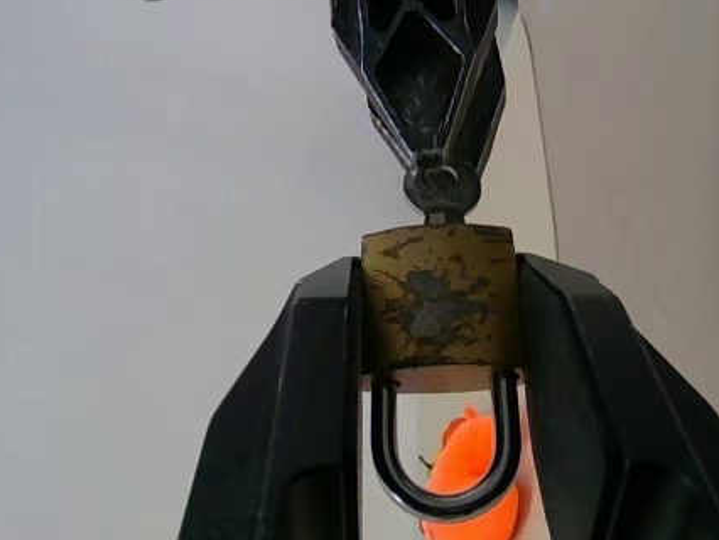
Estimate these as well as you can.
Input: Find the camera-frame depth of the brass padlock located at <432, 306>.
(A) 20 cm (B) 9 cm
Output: B
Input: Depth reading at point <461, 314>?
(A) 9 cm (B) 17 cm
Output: A
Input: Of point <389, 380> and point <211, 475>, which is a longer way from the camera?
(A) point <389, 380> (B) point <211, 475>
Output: A
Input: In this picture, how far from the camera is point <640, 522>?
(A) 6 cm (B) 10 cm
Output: A
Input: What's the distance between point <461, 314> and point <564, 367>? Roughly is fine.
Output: 2 cm
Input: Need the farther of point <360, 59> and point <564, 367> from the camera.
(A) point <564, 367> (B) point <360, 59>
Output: B
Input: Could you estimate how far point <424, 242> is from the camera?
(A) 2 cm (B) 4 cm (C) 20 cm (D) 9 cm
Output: D
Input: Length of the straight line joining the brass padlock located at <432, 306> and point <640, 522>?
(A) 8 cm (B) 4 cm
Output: B
